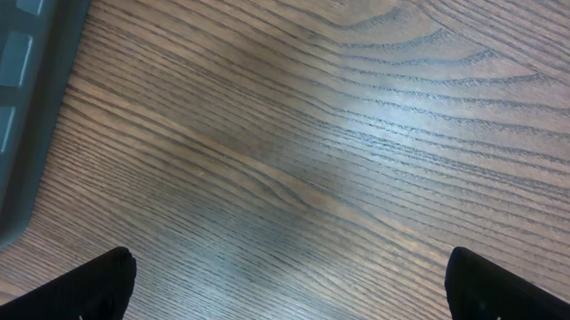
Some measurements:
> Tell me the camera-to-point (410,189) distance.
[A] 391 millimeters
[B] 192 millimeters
[B] 192 millimeters
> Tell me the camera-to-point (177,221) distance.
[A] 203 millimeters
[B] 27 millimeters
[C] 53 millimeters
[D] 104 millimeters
[A] 203 millimeters
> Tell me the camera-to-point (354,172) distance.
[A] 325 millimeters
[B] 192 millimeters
[B] 192 millimeters
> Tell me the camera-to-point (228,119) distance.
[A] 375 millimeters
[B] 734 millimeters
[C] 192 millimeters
[C] 192 millimeters
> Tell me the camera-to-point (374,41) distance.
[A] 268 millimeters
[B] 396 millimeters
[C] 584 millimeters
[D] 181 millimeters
[D] 181 millimeters
